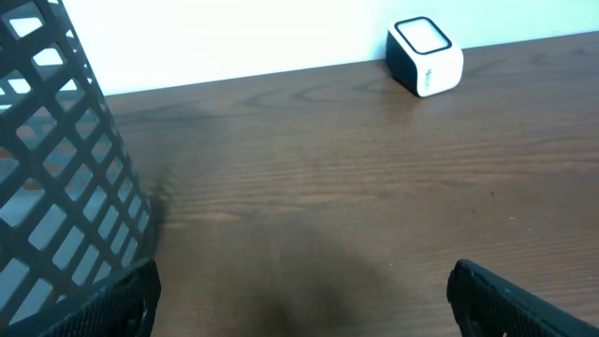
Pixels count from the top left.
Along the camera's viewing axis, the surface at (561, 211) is 32 centimeters out.
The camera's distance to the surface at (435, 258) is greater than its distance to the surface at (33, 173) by 13 centimeters.
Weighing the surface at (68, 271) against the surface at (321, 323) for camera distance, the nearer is the surface at (68, 271).
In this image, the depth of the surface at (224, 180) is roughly 39 centimeters.
